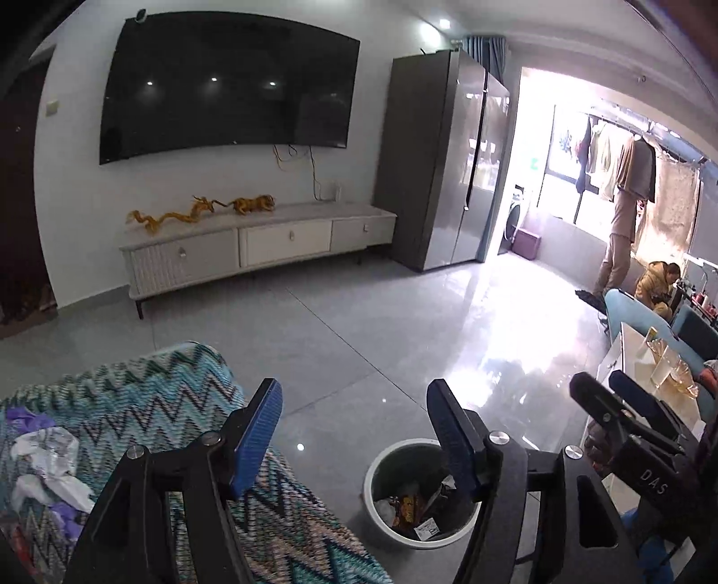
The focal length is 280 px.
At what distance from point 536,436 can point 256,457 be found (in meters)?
1.160

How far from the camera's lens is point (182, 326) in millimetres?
1146

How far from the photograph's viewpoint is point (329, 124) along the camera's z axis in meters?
1.502

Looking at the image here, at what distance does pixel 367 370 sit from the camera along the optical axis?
1.094 m

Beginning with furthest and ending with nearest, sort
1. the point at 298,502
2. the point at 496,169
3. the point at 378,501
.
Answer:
the point at 496,169 > the point at 378,501 > the point at 298,502

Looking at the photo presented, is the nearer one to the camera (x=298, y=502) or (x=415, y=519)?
(x=298, y=502)

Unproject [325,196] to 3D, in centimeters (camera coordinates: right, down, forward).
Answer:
(-21.2, -83.7, 186.8)

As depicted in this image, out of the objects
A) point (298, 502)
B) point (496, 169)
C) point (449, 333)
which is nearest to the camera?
point (298, 502)

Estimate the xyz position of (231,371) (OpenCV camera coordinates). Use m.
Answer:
(-0.475, 0.225, 0.981)

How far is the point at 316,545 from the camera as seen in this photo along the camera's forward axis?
0.192 meters

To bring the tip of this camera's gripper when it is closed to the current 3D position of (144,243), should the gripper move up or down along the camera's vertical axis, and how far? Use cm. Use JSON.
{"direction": "up", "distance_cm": 35.8}

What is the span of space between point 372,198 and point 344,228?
0.596 meters

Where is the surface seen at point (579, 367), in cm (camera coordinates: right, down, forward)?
(137.4, 33.0, 124.9)

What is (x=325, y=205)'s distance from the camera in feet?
5.983

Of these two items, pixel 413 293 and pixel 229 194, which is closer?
pixel 229 194

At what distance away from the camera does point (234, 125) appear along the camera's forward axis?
3.815 feet

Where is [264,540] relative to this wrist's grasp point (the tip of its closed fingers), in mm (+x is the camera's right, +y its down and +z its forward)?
(-87, 183, 57)

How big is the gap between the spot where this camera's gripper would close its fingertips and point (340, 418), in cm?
81.1

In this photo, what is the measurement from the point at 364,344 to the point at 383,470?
2.461 ft

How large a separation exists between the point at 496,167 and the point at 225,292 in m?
2.376

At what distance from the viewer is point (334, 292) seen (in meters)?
1.606

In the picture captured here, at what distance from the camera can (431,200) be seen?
5.722 feet

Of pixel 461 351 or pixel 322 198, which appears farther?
pixel 322 198

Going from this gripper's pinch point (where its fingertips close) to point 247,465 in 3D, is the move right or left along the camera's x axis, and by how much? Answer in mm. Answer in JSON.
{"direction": "left", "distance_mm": 34}

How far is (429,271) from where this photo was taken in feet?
6.870

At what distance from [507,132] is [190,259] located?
2703 millimetres

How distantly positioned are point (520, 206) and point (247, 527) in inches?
147.34
